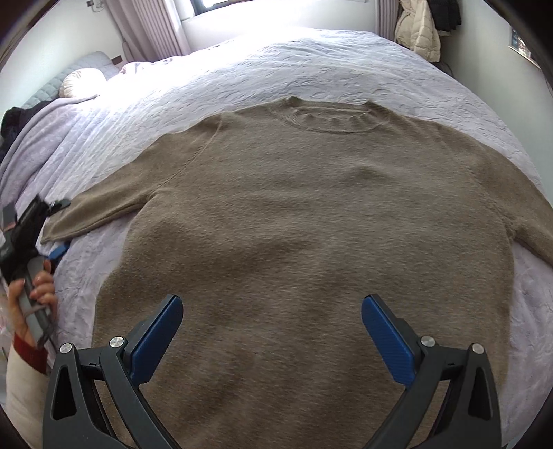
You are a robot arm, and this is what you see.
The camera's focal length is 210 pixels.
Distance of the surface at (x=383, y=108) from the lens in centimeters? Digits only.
23.1

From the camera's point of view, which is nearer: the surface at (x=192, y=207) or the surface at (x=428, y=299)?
surface at (x=428, y=299)

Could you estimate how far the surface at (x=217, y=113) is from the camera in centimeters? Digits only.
31.6

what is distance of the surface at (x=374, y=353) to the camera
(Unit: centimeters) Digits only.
10.3

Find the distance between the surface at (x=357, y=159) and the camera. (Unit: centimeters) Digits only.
19.8

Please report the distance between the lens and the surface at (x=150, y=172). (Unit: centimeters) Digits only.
25.4

